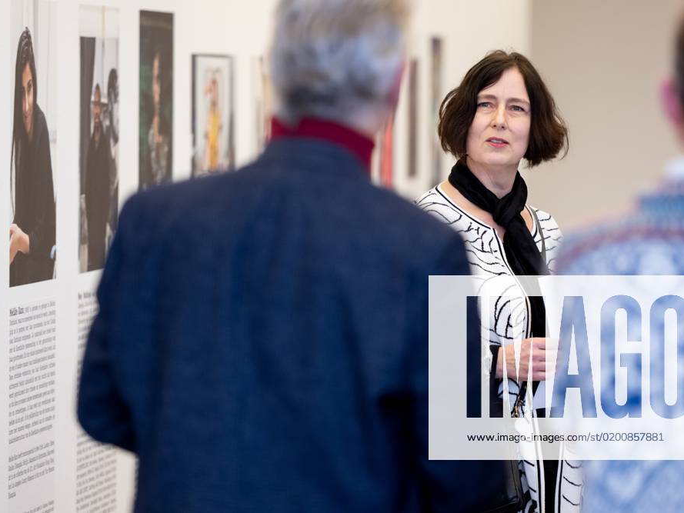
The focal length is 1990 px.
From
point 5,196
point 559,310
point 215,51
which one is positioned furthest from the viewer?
point 215,51

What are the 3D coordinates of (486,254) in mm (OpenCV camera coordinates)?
(461, -5, 6352)

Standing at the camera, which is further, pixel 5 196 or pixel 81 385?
pixel 5 196

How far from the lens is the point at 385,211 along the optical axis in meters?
3.30

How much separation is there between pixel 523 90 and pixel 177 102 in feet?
9.70

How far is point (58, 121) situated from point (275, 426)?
4.57 metres

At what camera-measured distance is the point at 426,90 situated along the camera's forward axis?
53.7ft

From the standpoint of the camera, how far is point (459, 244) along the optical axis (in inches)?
130

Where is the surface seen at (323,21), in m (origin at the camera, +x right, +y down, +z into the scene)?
(-0.03, -0.39, 3.33)

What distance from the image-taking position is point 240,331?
334 centimetres

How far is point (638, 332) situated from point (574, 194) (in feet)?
55.6

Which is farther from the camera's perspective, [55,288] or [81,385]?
[55,288]

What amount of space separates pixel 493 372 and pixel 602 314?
9.24 feet

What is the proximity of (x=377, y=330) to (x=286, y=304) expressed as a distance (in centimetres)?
17

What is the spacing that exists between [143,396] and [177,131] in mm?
6111

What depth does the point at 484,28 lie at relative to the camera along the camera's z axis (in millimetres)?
18163

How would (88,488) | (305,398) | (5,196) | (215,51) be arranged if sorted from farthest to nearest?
1. (215,51)
2. (88,488)
3. (5,196)
4. (305,398)

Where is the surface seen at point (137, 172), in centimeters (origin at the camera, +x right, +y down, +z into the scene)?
(-92, -38, 897)

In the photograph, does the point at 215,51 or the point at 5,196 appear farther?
the point at 215,51

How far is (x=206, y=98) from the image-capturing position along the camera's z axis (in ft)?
33.1

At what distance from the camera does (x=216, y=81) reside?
33.7 feet

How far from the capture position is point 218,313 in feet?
11.0

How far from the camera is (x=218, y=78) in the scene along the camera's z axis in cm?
1033
